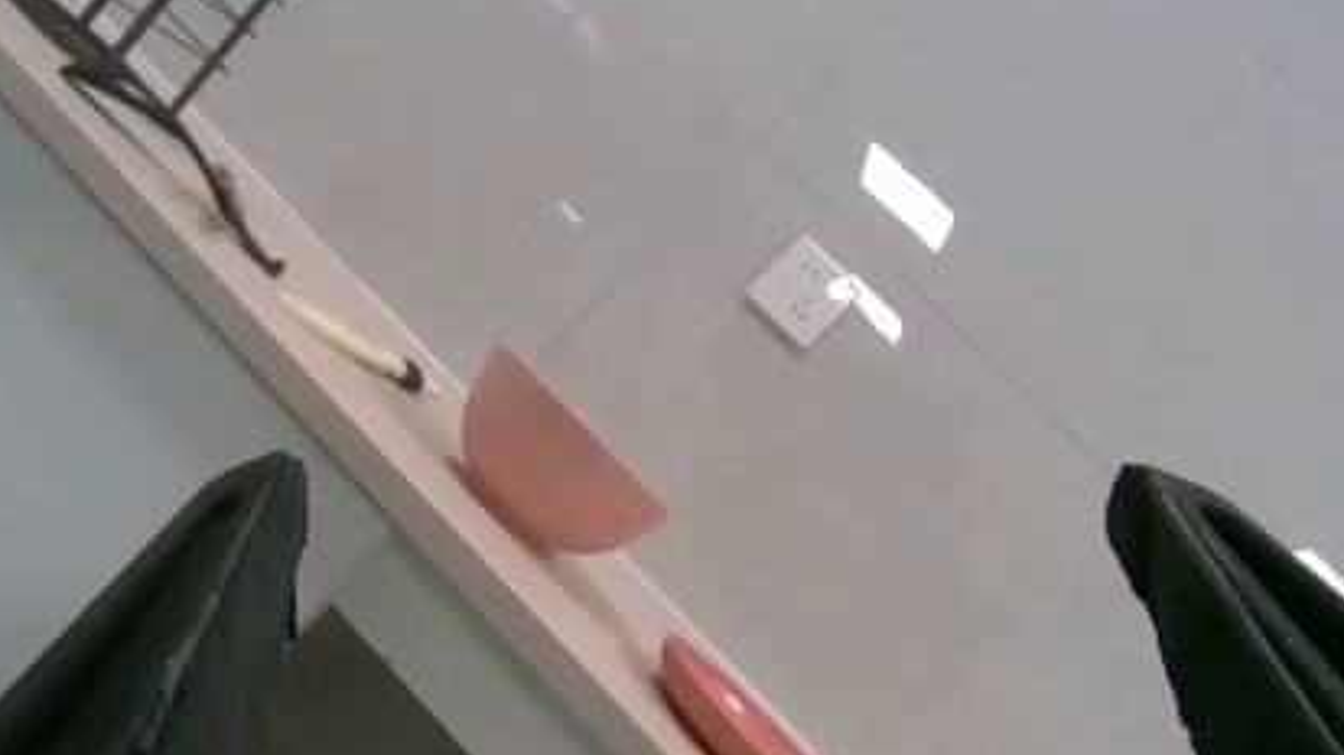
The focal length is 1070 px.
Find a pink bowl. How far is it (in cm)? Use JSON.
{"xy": [558, 486], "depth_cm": 59.2}
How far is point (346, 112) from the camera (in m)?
1.158
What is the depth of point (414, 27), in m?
1.158
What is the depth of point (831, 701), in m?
1.036
